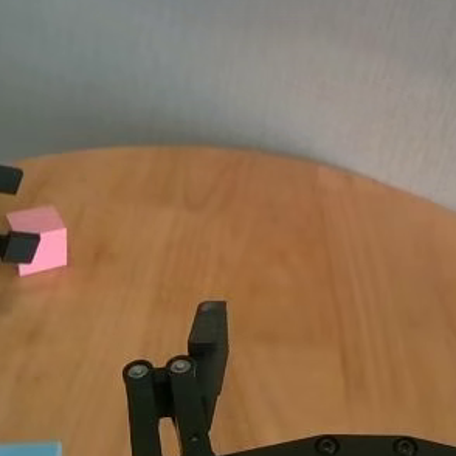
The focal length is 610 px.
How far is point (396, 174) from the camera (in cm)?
58.4
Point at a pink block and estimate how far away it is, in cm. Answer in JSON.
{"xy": [42, 222], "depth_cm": 39.8}
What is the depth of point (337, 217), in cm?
52.5
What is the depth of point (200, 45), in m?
0.625
